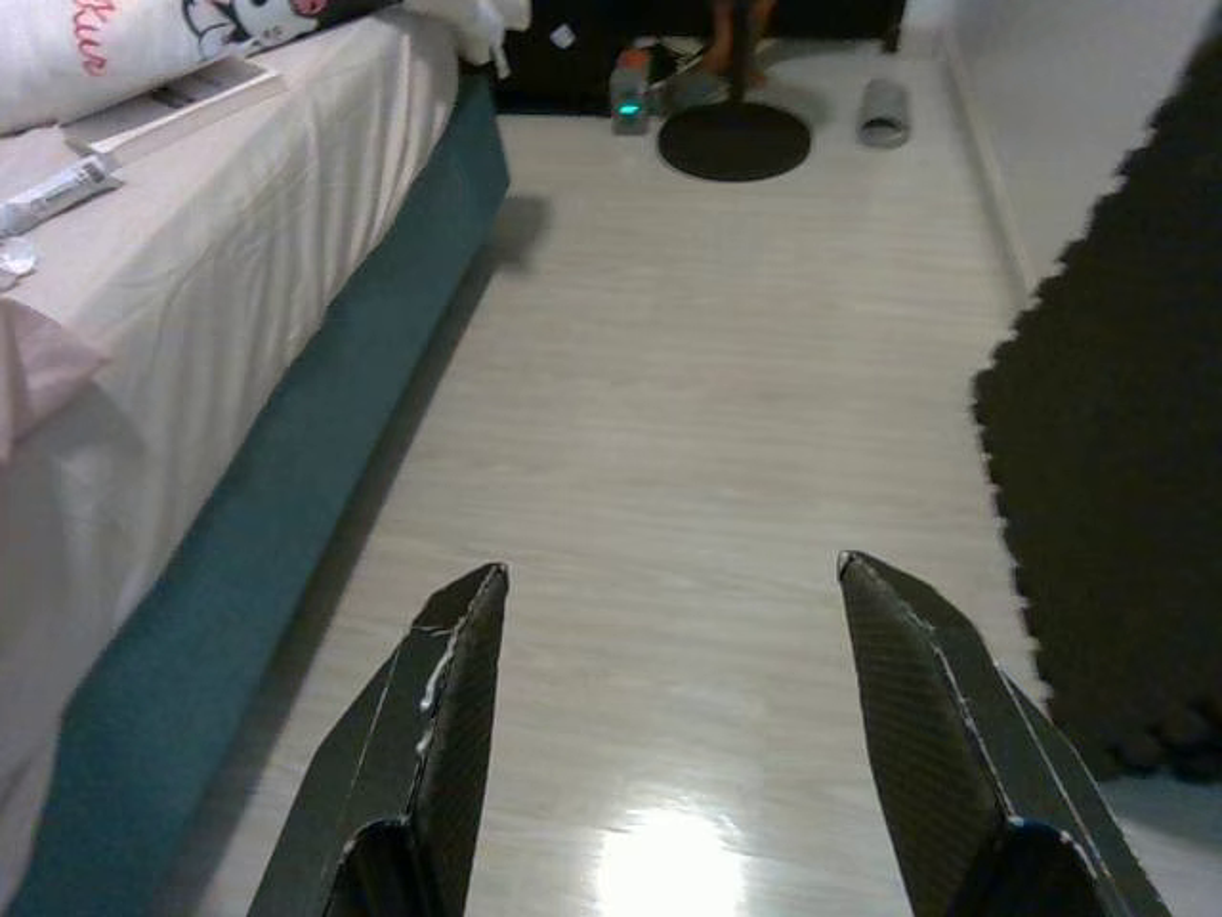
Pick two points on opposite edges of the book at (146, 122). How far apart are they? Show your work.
Physical span ≈ 19.7 cm
Opposite edges: (78, 151), (272, 70)
Span in pixels = √((272 − 78)² + (151 − 70)²) = 210 px
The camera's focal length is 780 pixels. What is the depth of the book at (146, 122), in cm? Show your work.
Distance from the camera = focal length × physical span ÷ span in pixels = 780 × 19.7 ÷ 210 = 73.2 cm
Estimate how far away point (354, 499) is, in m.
0.999
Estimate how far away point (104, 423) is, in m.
0.546
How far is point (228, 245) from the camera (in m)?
0.671
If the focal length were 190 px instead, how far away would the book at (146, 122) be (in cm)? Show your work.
Distance from the camera = focal length × physical span ÷ span in pixels = 190 × 19.7 ÷ 210 = 17.8 cm
